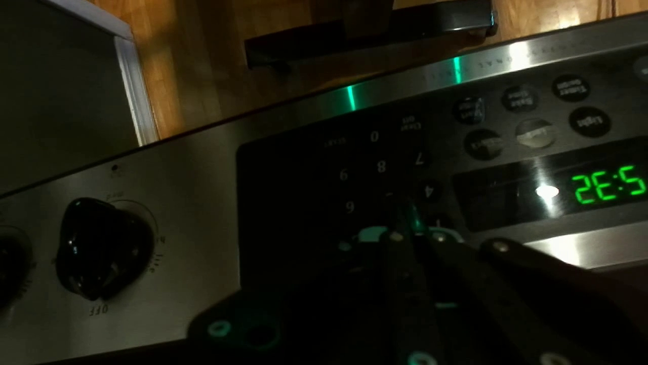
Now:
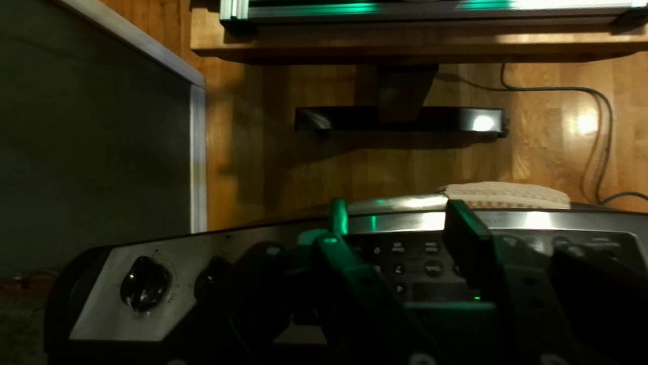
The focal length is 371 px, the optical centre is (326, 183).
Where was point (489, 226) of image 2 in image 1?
[565, 56]
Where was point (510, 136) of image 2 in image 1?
[499, 32]
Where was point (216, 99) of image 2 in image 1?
[150, 51]
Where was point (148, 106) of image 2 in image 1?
[58, 65]
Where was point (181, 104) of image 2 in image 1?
[106, 61]
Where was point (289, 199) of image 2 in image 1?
hidden
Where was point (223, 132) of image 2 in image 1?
[167, 90]
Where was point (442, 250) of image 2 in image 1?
[491, 112]
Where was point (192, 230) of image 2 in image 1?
hidden
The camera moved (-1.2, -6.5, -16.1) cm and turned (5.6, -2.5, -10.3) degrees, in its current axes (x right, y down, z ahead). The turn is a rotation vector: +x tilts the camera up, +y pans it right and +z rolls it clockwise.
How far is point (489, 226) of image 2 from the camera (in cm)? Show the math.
In image 1: (565, 56)
Lens distortion: small
Corrected for the turn = (565, 56) rotated by (-5.6, 2.5, 10.3) degrees = (599, 138)
Shift in x = 599 - 489 = 110 px
Pixels from centre = 599 - 326 = 273 px
Depth = (focal length × move right - pixels from centre × move ahead) / shift = (371 × (-1.2) - 273 × (-16.1)) / 110 = (-445.2 - (-4395.3)) / 110 = 3950.1 / 110 = 35.9 cm
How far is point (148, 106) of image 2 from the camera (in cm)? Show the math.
In image 1: (58, 65)
Lens distortion: small
Corrected for the turn = (58, 65) rotated by (-5.6, 2.5, 10.3) degrees = (110, 65)
Shift in y = 65 - 106 = -41 px
Pixels from centre = 65 - 183 = -118 px
Depth = (focal length × move down - pixels from centre × move ahead) / shift = (371 × (-6.5) - (-118) × (-16.1)) / (-41) = (-2411.5 - 1899.8) / (-41) = -4311.3 / (-41) = 105.2 cm
